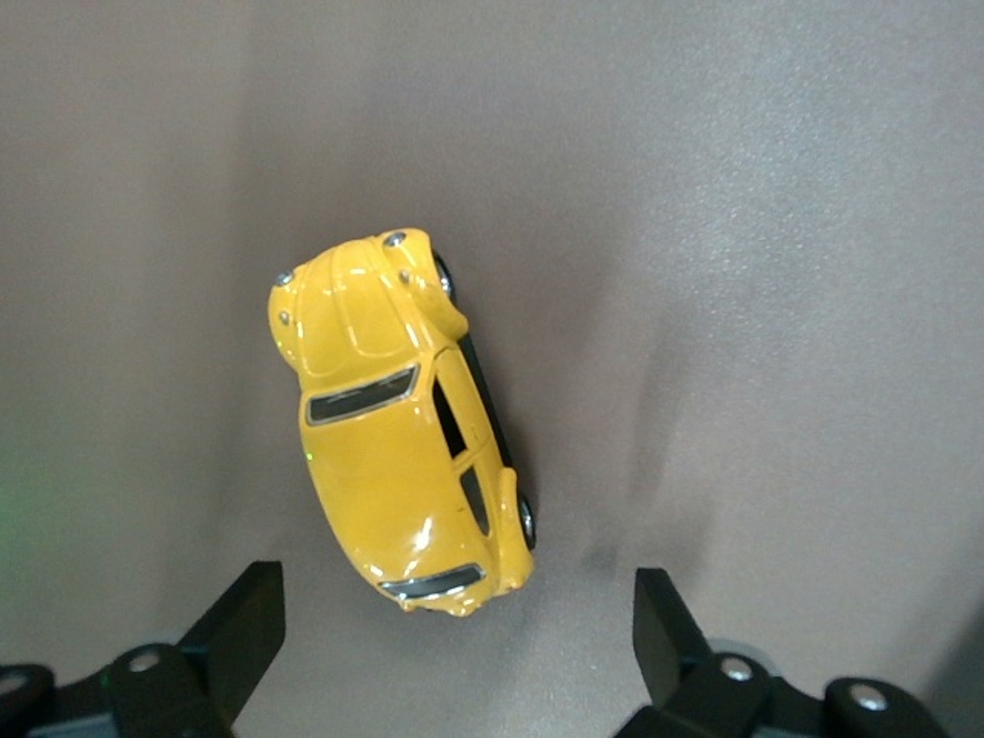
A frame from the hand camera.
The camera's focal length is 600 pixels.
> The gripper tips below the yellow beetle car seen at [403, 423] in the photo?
yes
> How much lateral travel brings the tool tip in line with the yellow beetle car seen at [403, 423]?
0.4 in to the left
